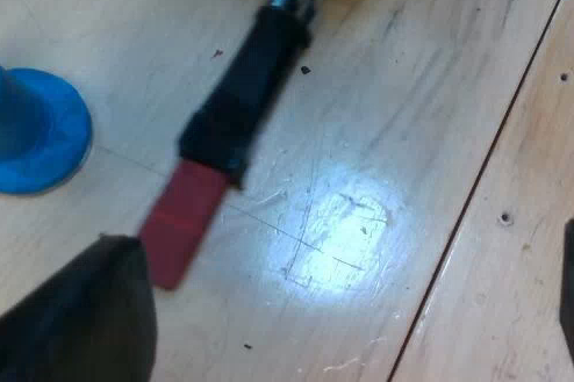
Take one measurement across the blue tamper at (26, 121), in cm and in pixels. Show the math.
Physical span ≈ 5.1 cm
Edge pixels: (26, 67), (26, 194)
Span in pixels = 194 - 67 = 127 px
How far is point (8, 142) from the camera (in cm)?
25.1
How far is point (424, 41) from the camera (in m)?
0.317
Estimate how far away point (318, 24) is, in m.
0.314
